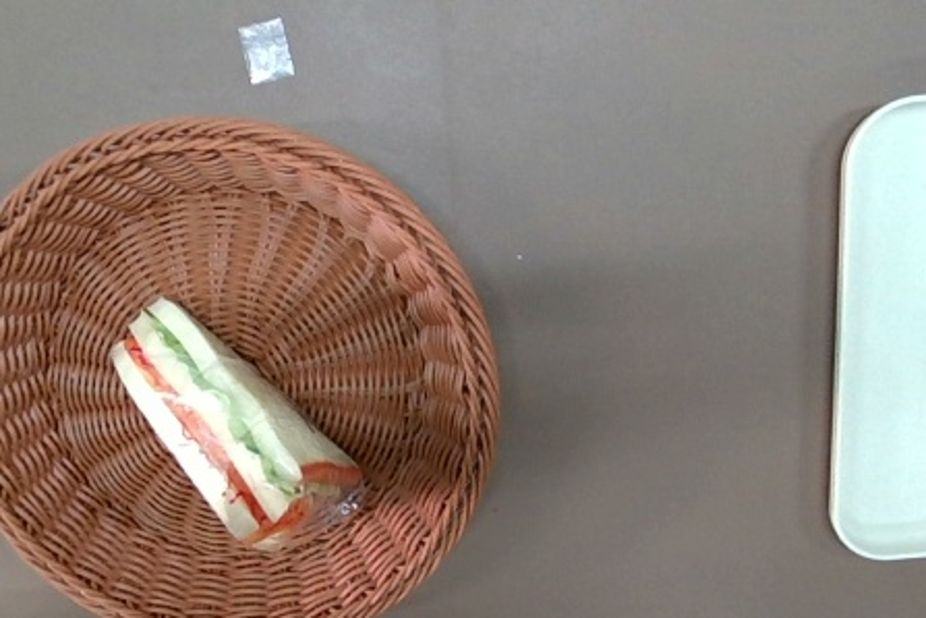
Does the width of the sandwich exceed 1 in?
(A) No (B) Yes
B
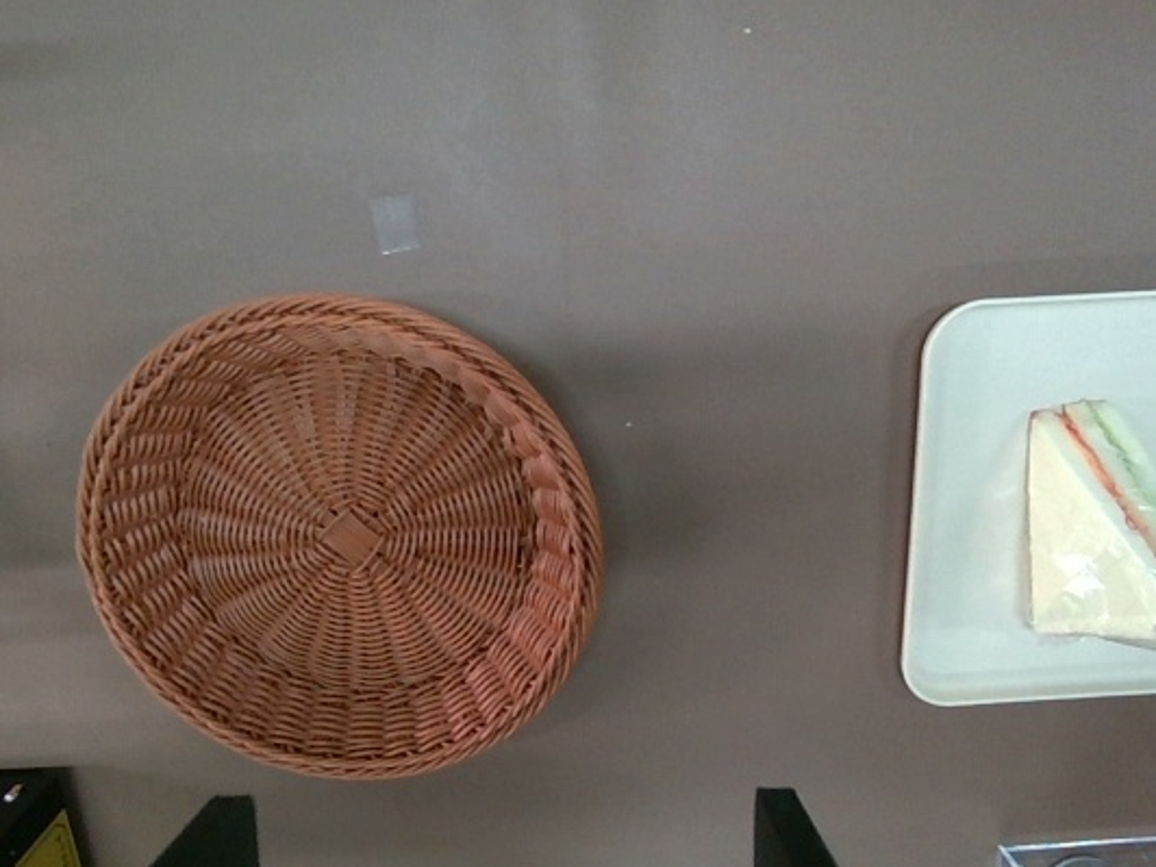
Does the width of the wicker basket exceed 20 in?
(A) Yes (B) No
B
